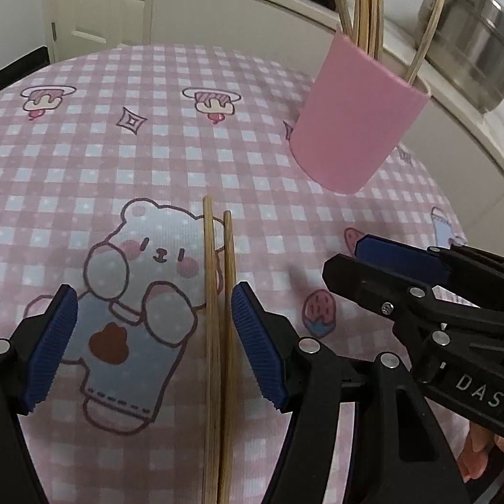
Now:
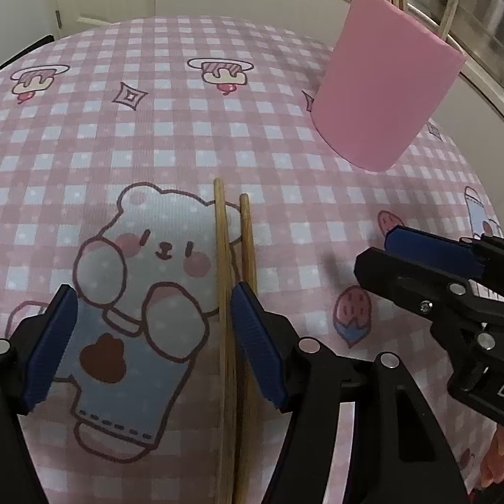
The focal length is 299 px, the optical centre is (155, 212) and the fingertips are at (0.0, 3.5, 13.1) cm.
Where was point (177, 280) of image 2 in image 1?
[171, 280]
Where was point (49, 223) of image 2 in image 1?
[62, 228]
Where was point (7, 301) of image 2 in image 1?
[23, 294]
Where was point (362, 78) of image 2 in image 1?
[334, 114]
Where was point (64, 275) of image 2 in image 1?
[75, 273]
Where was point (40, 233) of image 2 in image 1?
[53, 237]
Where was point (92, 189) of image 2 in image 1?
[99, 202]
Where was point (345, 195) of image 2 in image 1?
[315, 214]
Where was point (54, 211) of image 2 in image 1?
[66, 218]
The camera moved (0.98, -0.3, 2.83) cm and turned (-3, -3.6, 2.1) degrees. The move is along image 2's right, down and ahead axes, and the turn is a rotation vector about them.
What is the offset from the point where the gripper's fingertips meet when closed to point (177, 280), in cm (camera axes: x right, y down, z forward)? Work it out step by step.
Match in image 1: (171, 280)
Lens distortion: small
With the camera's turn undone = (171, 280) rotated by (3, 3.6, -2.1) degrees = (192, 263)
Parallax in y = 263 - 280 = -17 px
Pixels from centre = 263 - 212 = 51 px
Depth = (focal length * move down - pixels from centre * move ahead) / parallax = (299 * (-0.3) - 51 * 2.83) / (-17) = (-89.7 - 144.33) / (-17) = -234.03 / (-17) = 13.8 cm
Right of the camera = (x - centre x) * depth / focal length = (177 - 155) * 13.8 / 299 = 1.0 cm
Down from the camera = (y - centre y) * depth / focal length = (280 - 212) * 13.8 / 299 = 3.1 cm
Offset = (right, down, depth) - fingertips = (1.0, 3.1, 13.8) - (0.0, 3.5, 13.1) = (1.0, -0.4, 0.7) cm
Between the fingers? maybe
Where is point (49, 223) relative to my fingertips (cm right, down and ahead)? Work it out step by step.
Match in image 1: (62, 228)
Lens distortion: small
With the camera's turn undone = (62, 228) rotated by (3, 3.6, -2.1) degrees = (83, 215)
Parallax in x = 83 - 49 = 34 px
Pixels from centre = 83 - 155 = -72 px
Depth = (focal length * move right - pixels from centre * move ahead) / parallax = (299 * 0.98 - (-72) * 2.83) / 34 = (293.02 - (-203.76)) / 34 = 496.78 / 34 = 14.6 cm
Right of the camera ~ -5.4 cm
Down from the camera ~ 0.5 cm
Offset = (right, down, depth) - fingertips = (-5.4, 0.5, 14.6) - (0.0, 3.5, 13.1) = (-5.4, -3.0, 1.5) cm
Between the fingers? no
